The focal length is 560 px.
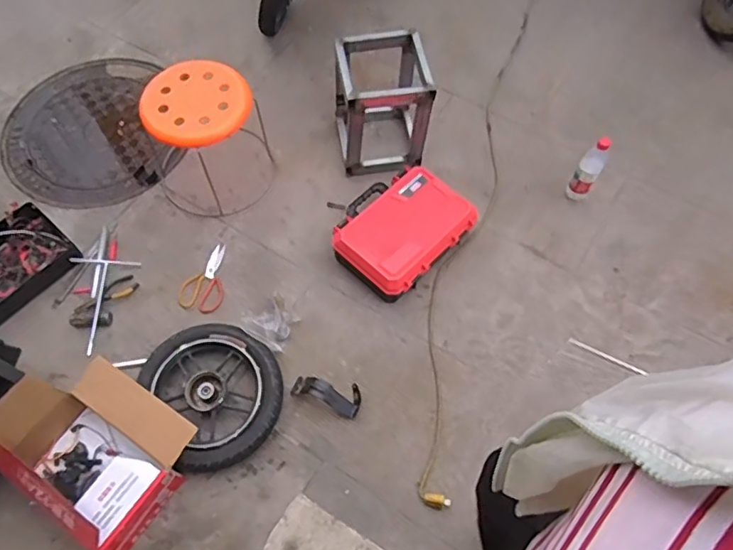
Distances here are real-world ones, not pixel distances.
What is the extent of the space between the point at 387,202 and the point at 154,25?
1.289 m

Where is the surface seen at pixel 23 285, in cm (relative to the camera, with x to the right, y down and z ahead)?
(-97.9, 3.0, 158.1)

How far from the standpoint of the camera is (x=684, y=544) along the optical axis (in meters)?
0.222

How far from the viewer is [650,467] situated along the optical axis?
0.243 metres

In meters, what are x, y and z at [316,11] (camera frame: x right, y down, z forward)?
(-0.185, -0.961, 2.077)

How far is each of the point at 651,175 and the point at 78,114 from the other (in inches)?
73.20

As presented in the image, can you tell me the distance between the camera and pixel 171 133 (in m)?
1.481

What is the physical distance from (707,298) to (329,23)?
1.559 m

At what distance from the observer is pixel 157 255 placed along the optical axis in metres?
1.646

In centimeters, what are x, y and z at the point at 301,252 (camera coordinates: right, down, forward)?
(-19.1, -6.5, 165.3)

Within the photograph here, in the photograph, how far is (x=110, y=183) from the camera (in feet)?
5.749

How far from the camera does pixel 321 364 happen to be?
1534mm

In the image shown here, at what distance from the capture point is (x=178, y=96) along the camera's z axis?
1.510 meters

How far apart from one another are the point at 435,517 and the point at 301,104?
1.404 m

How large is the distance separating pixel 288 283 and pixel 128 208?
22.26 inches

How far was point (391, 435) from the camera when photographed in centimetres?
142.0

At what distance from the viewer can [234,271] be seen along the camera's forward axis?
1631 mm

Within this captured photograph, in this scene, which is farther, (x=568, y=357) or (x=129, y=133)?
(x=129, y=133)

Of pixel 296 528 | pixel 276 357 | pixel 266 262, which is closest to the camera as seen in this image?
pixel 296 528

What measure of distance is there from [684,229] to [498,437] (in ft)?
2.786

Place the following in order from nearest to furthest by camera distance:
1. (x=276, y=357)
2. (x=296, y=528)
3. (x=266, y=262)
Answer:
1. (x=296, y=528)
2. (x=276, y=357)
3. (x=266, y=262)

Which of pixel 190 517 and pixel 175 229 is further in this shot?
pixel 175 229

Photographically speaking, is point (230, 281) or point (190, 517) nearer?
point (190, 517)
